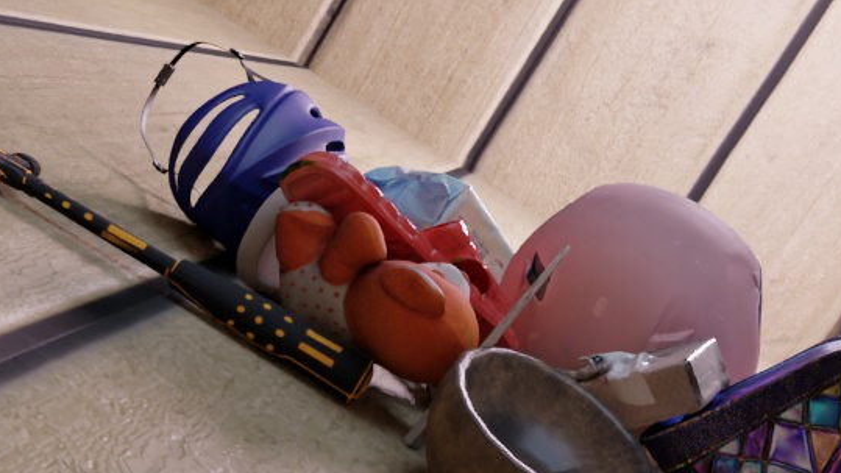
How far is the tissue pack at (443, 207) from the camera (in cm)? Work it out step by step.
Edge pixels: (372, 168), (511, 258)
Physical span parallel to the image plane ≈ 15.7 cm
Apparent span = √((511 - 372)² + (258 - 168)²) = 166 px
Focal length ≈ 1430 px
Depth = focal length × physical span / apparent span = 1430 × 15.7 / 166 = 135.2 cm
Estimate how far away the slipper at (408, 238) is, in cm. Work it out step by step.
Edge pixels: (301, 158), (510, 305)
Physical span parallel to the image plane ≈ 19.9 cm
Apparent span = √((510 - 301)² + (305 - 158)²) = 256 px
Depth = focal length × physical span / apparent span = 1430 × 19.9 / 256 = 111.2 cm
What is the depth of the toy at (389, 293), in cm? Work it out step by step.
Edge pixels: (275, 219), (475, 347)
Physical span parallel to the image plane ≈ 17.5 cm
Apparent span = √((475 - 275)² + (347 - 219)²) = 237 px
Depth = focal length × physical span / apparent span = 1430 × 17.5 / 237 = 105.6 cm
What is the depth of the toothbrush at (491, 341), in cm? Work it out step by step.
Edge pixels: (565, 247), (407, 446)
Physical span parallel to the image plane ≈ 17.7 cm
Apparent span = √((565 - 407)² + (446 - 247)²) = 254 px
Depth = focal length × physical span / apparent span = 1430 × 17.7 / 254 = 99.6 cm
